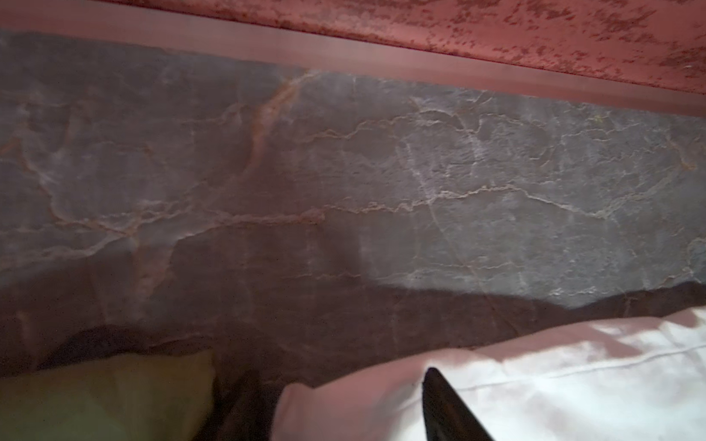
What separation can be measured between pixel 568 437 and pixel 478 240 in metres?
0.08

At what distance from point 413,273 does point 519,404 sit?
0.06m

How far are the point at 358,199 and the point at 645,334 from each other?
0.15m

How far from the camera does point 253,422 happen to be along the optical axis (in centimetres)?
8.7

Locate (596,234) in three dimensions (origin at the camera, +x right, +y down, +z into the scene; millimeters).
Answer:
(132, 7, 162)

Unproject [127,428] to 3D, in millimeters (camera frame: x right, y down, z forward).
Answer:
(-56, 49, 70)

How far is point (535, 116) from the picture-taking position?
162mm

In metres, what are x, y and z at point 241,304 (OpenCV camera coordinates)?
(-0.044, 0.031, 0.111)

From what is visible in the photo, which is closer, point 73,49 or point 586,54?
point 73,49

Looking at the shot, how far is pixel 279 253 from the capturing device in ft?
0.39

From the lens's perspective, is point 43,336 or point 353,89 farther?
point 353,89

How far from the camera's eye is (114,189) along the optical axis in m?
0.10

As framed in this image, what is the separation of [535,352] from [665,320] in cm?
8.1

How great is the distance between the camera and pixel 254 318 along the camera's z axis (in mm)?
112

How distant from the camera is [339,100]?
13.4 centimetres

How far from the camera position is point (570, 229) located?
0.517 ft

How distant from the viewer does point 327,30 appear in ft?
0.50

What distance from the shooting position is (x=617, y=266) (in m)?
0.16

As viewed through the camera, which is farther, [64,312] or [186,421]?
[64,312]

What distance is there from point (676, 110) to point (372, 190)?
221 millimetres

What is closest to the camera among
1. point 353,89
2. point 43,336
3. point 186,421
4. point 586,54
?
point 186,421

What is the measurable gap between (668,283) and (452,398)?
17.6cm

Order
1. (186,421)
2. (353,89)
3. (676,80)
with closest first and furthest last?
(186,421)
(353,89)
(676,80)
